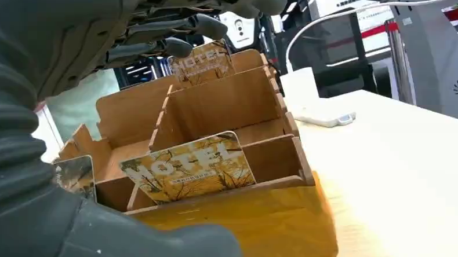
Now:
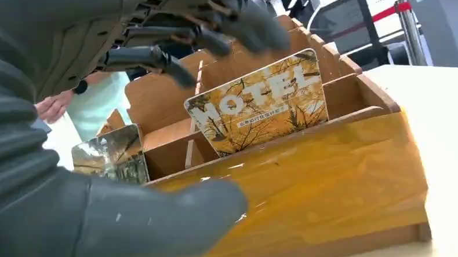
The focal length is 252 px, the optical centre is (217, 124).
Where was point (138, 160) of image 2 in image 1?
[89, 191]
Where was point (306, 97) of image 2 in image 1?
[232, 166]
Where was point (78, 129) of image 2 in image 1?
[57, 124]
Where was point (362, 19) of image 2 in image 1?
[352, 35]
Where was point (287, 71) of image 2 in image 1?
[211, 146]
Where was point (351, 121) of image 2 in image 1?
[272, 188]
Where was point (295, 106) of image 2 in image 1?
[222, 172]
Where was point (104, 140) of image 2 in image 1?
[58, 168]
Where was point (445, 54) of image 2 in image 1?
[425, 78]
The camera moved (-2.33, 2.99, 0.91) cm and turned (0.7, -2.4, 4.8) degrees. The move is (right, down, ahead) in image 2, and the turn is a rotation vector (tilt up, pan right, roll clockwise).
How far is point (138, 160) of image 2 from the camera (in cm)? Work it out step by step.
In image 1: (89, 191)
Lens distortion: small
Corrected for the turn = (89, 191) rotated by (-0.7, 2.4, -4.8) degrees = (108, 203)
Disparity in y = 203 - 160 = 43 px
Pixels from centre = 203 - 124 = 79 px
Depth = (focal length * move down - pixels from centre * move ahead) / disparity = (252 * 2.99 - 79 * 0.91) / 43 = (753.48 - 71.89) / 43 = 681.59 / 43 = 15.9 cm
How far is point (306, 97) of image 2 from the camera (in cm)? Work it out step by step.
In image 1: (232, 166)
Lens distortion: small
Corrected for the turn = (232, 166) rotated by (-0.7, 2.4, -4.8) degrees = (246, 167)
Disparity in y = 167 - 97 = 70 px
Pixels from centre = 167 - 124 = 43 px
Depth = (focal length * move down - pixels from centre * move ahead) / disparity = (252 * 2.99 - 43 * 0.91) / 70 = (753.48 - 39.13) / 70 = 714.35 / 70 = 10.2 cm
